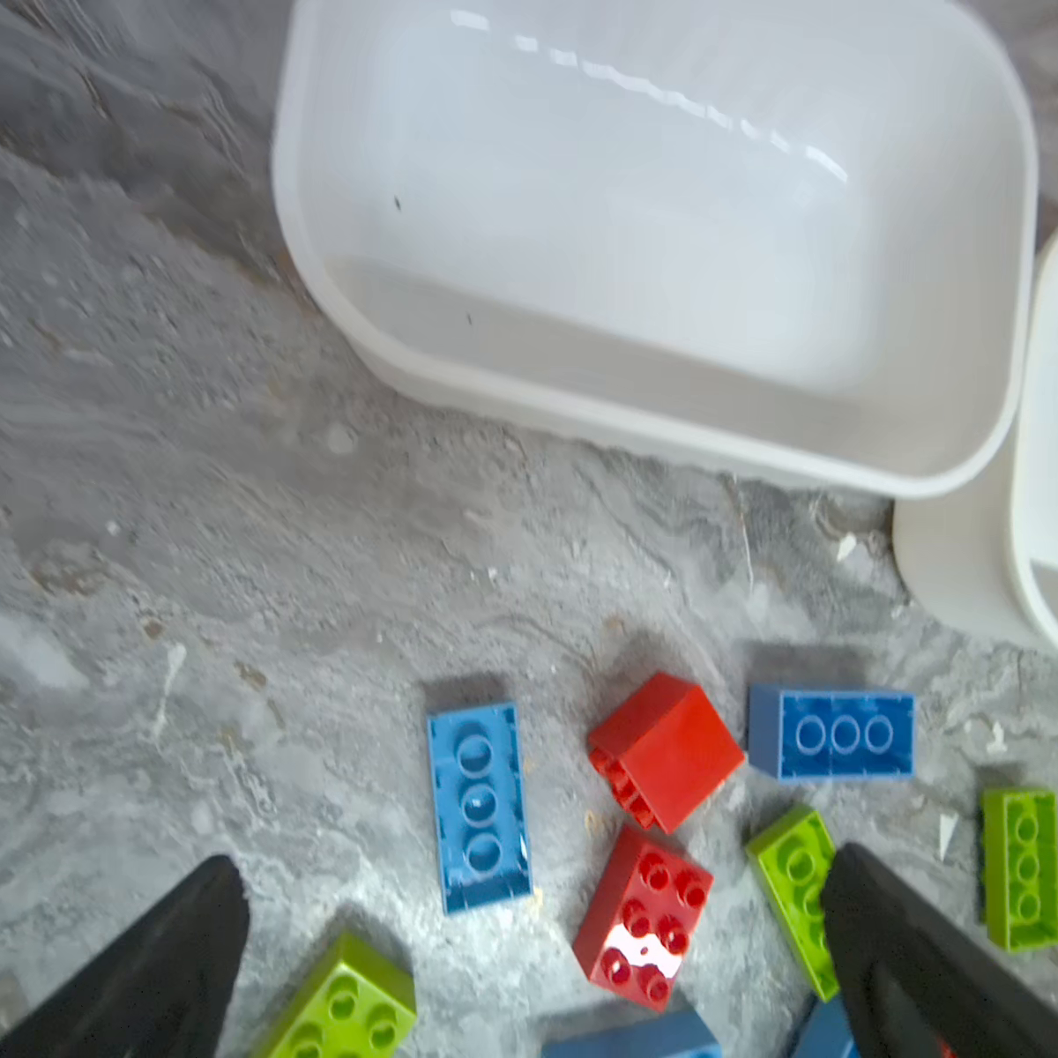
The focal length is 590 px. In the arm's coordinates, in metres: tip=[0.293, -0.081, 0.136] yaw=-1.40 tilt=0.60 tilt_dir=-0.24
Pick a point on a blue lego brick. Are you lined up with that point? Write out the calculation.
Blue lego brick: pixel (475, 736)
Spot straight below the gripper: (446, 723)
Gap right in the picture ≈ 0.009 m
Gap up in the picture ≈ -0.005 m
Picture right, in the arm's axes = (cos(yaw), sin(yaw)) = (cos(-1.40), sin(-1.40)) = (0.170, -0.985)
Picture up, in the arm's axes = (-sin(yaw), cos(yaw)) = (0.985, 0.170)
Move = gap right × picture right + gap up × picture up = 0.009 × (0.170, -0.985) + (-0.005) × (0.985, 0.170) = (-0.003, -0.010) m
New position = tip + move = (0.293, -0.081) + (-0.003, -0.010) = (0.290, -0.091) m
Distance to move = √((-0.003)² + (-0.010)²) = 0.010 m
Lined up (within 0.02 m)? 0.010 < 0.02, so yes
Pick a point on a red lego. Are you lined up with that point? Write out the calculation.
Red lego: pixel (664, 751)
Spot straight below the gripper: (446, 723)
Gap right in the picture ≈ 0.070 m
Gap up in the picture ≈ -0.009 m
Picture right, in the arm's axes = (cos(yaw), sin(yaw)) = (cos(-1.40), sin(-1.40)) = (0.170, -0.985)
Picture up, in the arm's axes = (-sin(yaw), cos(yaw)) = (0.985, 0.170)
Move = gap right × picture right + gap up × picture up = 0.070 × (0.170, -0.985) + (-0.009) × (0.985, 0.170) = (0.003, -0.070) m
New position = tip + move = (0.293, -0.081) + (0.003, -0.070) = (0.296, -0.151) m
Distance to move = √(0.003² + (-0.070)²) = 0.070 m
Lined up (within 0.02 m)? 0.070 ≥ 0.02, so no
